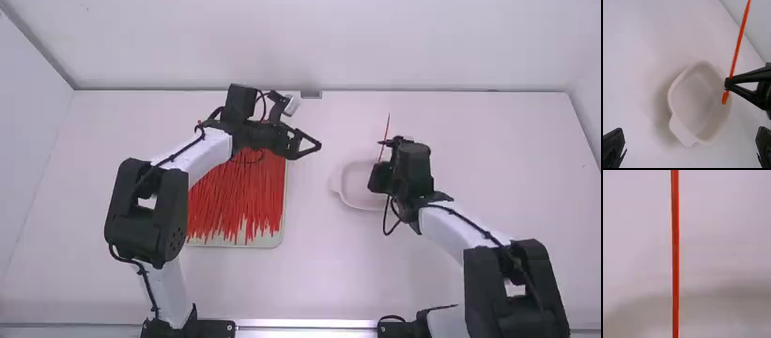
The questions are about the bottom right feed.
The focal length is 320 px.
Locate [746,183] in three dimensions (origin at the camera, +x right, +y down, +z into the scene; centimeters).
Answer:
(4.3, -5.1, 23.7)

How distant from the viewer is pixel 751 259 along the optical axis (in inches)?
8.38

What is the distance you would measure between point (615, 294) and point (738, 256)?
3.62 inches

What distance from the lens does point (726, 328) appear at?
195mm

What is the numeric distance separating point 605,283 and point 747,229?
11.1cm

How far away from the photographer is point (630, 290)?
0.228m

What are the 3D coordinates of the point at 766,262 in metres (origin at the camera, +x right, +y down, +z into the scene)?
(0.051, 0.005, 0.209)

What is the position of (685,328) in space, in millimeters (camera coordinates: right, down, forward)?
(-1, 48, 202)

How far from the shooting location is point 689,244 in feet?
0.754

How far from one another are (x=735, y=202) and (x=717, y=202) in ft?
0.045

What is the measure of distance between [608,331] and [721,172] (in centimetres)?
14.3

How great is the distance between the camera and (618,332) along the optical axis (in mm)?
194

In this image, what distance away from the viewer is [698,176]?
0.824 ft

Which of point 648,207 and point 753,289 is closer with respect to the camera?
point 753,289

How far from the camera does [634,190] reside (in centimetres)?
26.3

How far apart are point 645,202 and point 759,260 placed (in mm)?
103

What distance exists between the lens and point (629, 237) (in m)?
0.246

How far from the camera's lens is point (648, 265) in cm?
23.2

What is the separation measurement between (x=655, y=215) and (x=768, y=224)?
85 mm
